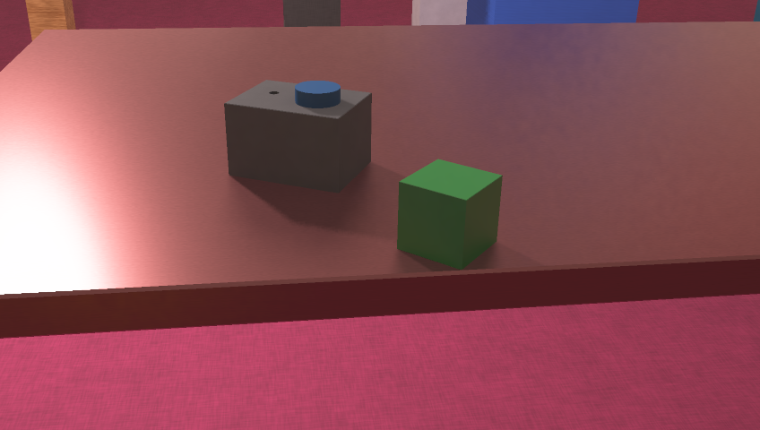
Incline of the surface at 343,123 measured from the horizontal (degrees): 90
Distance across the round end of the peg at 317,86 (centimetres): 3
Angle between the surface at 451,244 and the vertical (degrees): 0
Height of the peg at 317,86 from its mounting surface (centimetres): 1
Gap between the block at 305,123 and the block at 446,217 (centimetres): 8
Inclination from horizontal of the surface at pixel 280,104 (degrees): 0
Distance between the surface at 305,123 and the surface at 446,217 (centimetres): 15
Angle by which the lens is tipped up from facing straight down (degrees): 65
